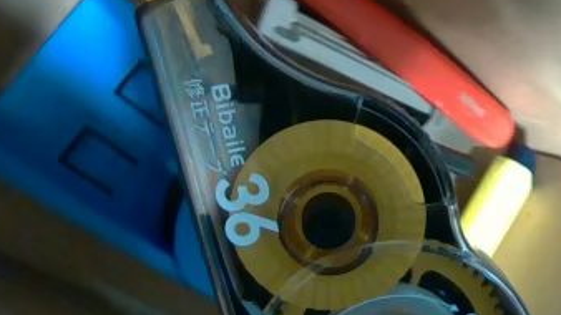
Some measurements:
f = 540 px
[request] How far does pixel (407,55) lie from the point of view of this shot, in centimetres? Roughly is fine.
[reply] 17 cm.
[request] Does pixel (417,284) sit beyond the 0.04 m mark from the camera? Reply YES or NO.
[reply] YES.
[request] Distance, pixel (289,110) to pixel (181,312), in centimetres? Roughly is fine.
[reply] 12 cm.
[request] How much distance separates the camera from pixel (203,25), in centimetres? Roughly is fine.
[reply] 10 cm.
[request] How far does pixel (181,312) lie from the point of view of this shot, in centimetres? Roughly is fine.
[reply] 19 cm.
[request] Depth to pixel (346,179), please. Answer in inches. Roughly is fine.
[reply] 3 in.
